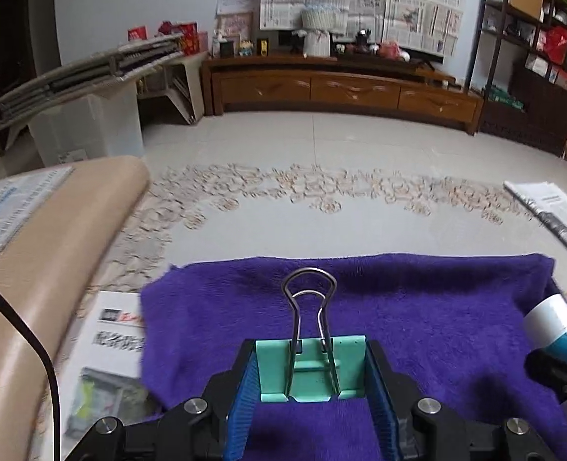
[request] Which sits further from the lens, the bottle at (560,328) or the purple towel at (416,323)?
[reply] the purple towel
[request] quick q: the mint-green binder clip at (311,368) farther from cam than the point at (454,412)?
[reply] yes
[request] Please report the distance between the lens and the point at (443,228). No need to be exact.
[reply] 0.32 meters
